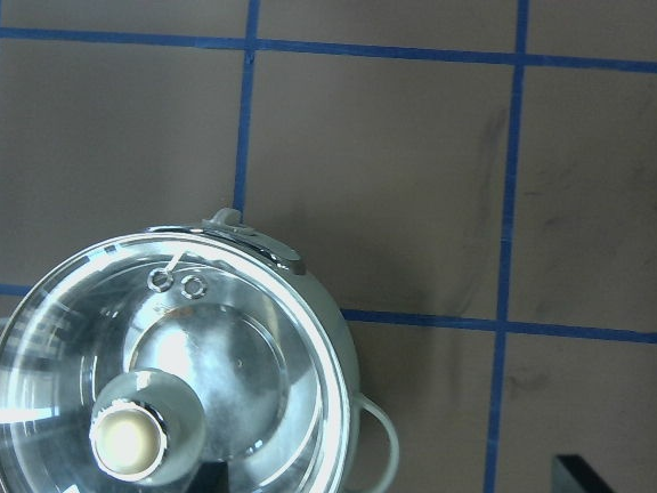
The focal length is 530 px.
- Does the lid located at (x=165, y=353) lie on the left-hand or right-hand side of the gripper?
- left
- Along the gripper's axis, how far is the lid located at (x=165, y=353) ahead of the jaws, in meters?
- 0.228 meters
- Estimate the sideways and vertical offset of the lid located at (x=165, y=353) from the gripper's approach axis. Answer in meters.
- left by 0.146 meters, down by 0.021 meters
